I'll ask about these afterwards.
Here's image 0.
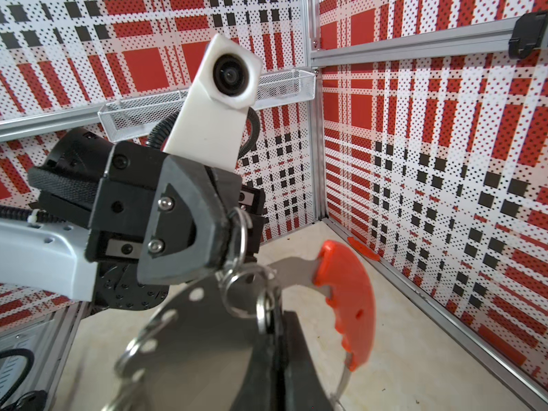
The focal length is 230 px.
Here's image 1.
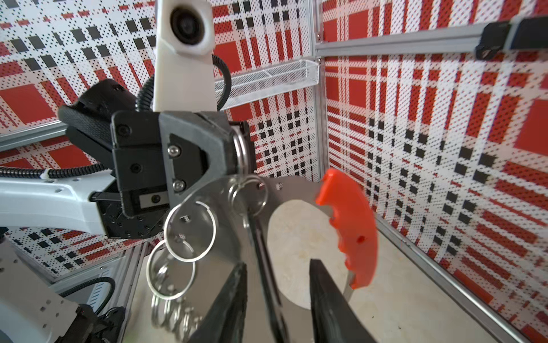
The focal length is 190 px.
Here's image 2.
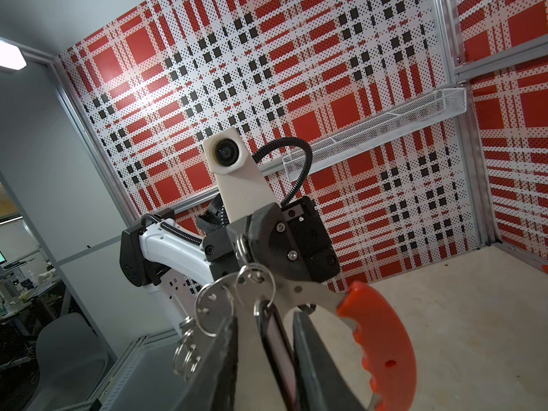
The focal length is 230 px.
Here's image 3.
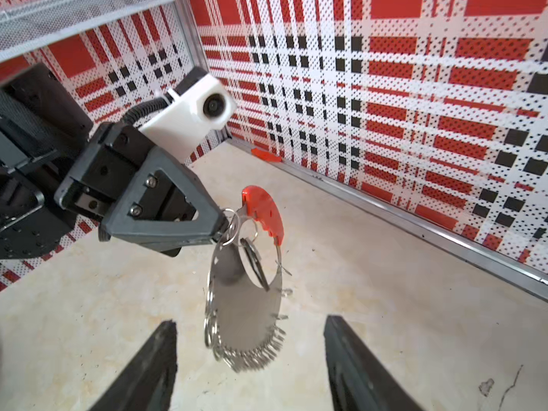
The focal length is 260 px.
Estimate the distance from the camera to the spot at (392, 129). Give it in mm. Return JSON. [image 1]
{"answer_mm": 483}
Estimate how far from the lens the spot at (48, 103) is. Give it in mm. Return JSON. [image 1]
{"answer_mm": 462}
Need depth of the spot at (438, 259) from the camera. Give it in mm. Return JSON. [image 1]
{"answer_mm": 489}
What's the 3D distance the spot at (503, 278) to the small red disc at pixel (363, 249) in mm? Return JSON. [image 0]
{"answer_mm": 306}
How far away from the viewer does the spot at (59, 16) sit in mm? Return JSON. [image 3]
{"answer_mm": 455}
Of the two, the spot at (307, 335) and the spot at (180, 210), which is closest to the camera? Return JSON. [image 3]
{"answer": "spot at (180, 210)"}
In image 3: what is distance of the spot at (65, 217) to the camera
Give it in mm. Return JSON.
{"answer_mm": 220}
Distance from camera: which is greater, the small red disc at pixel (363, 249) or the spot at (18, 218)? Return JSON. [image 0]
{"answer": "small red disc at pixel (363, 249)"}
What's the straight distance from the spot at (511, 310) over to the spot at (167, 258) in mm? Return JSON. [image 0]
{"answer_mm": 548}
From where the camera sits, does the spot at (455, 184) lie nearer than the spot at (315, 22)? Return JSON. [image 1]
{"answer": true}
